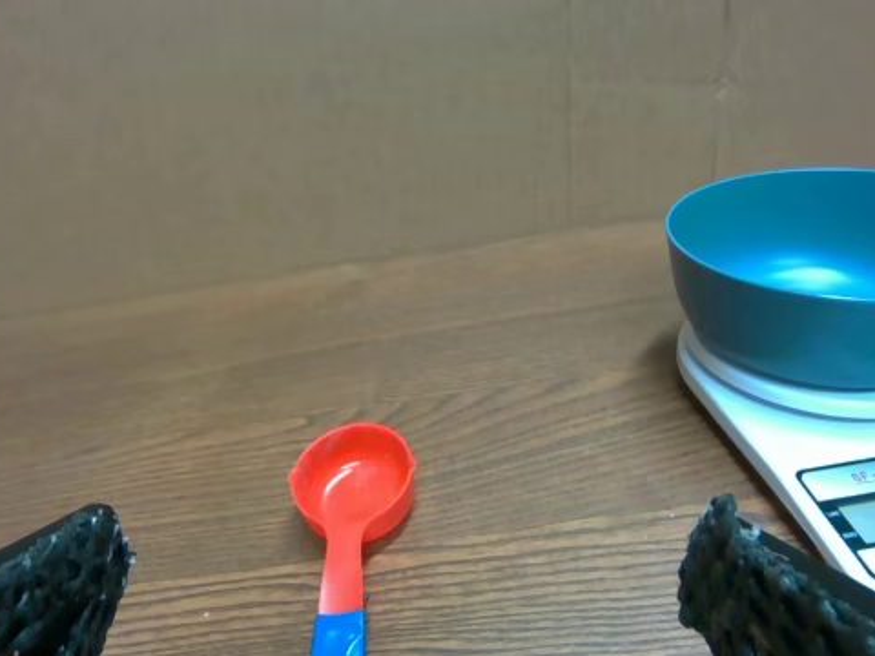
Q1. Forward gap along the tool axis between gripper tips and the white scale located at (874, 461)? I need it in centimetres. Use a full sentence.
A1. The remaining forward travel before the fingers are even with the white scale located at (874, 461) is 14.6 cm.

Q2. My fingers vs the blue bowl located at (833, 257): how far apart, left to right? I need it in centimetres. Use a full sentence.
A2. With respect to the gripper tips, the lateral displacement of the blue bowl located at (833, 257) is 26.3 cm right.

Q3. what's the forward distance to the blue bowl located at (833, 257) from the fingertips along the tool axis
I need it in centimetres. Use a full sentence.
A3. The blue bowl located at (833, 257) lies ahead of the gripper tips, along the gripper axis, by 28.2 cm.

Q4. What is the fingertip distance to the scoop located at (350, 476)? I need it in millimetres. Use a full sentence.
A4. From the fingertips, the distance to the scoop located at (350, 476) comes to 241 mm.

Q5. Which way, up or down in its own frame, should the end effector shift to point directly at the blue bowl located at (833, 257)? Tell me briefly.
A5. Move the gripper down.

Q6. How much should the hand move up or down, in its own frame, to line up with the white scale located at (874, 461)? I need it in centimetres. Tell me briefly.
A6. Go 10.2 cm down.

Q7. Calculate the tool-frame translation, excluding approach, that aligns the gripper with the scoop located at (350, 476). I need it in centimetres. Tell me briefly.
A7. It's 3.6 cm left and 14.6 cm down.

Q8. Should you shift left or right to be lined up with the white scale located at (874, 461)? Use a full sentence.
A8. Horizontally, the white scale located at (874, 461) is offset from the gripper to the right.

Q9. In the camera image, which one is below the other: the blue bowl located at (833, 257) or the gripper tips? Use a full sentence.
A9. The gripper tips appear below the blue bowl located at (833, 257) in the camera image.

